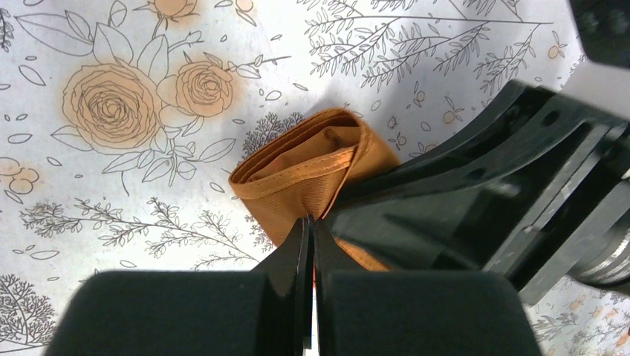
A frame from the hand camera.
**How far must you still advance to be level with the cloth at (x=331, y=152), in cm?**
2.9 centimetres or so.

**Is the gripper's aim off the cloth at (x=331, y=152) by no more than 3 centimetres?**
Yes

